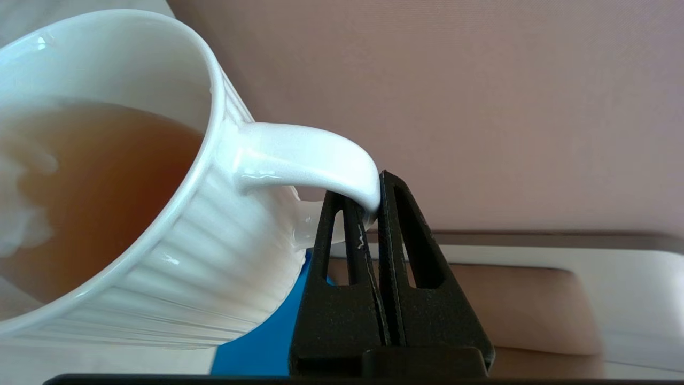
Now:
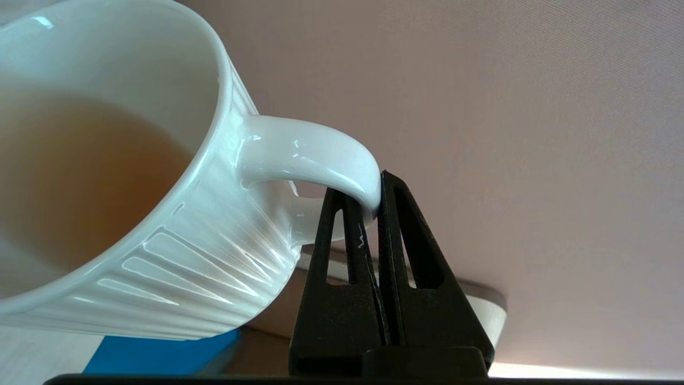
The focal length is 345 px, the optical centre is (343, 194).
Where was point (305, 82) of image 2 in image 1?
[340, 52]
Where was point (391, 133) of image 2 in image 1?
[454, 73]
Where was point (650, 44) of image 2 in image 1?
out of view
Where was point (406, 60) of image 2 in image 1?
out of view
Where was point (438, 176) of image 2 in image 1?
[532, 105]
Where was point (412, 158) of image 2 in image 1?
[490, 94]
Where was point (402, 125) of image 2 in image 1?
[463, 57]
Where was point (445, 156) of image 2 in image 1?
[532, 76]
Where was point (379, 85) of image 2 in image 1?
[419, 19]
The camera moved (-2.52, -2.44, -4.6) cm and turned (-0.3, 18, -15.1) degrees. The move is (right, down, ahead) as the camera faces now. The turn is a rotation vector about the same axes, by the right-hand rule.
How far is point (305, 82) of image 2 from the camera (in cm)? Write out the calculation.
Same point in image 1: (340, 52)
Lens distortion: small
With the camera's turn undone = (340, 52) rotated by (0.3, -18, 15.1) degrees = (269, 34)
Parallax in y = 34 - 82 = -48 px
Pixels from centre = 34 - 194 = -160 px
Depth = (focal length · move down - pixels from centre · move ahead) / parallax = (345 · (-2.44) - (-160) · (-4.6)) / (-48) = (-841.8 - 736) / (-48) = -1577.8 / (-48) = 32.9 cm
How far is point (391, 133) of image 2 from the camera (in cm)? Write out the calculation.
Same point in image 1: (454, 73)
Lens distortion: small
With the camera's turn undone = (454, 73) rotated by (0.3, -18, 15.1) degrees = (369, 96)
Parallax in y = 96 - 133 = -37 px
Pixels from centre = 96 - 194 = -98 px
Depth = (focal length · move down - pixels from centre · move ahead) / parallax = (345 · (-2.44) - (-98) · (-4.6)) / (-37) = (-841.8 - 450.8) / (-37) = -1292.6 / (-37) = 34.9 cm
